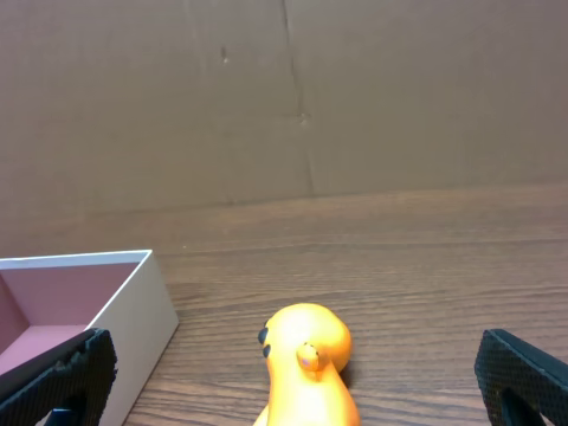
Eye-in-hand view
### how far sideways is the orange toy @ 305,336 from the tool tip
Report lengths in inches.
Just about 0.4in to the right.

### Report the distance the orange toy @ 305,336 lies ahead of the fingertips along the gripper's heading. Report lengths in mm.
Around 142mm to go.

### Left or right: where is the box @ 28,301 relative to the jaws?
Confirmed: left.

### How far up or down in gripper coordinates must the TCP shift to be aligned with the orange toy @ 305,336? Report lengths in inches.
Move the gripper 5.0in down.

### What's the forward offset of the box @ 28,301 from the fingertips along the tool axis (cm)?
That'd be 25.7cm.

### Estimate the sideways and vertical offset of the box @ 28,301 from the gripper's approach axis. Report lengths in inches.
It's 11.1in to the left and 7.3in down.

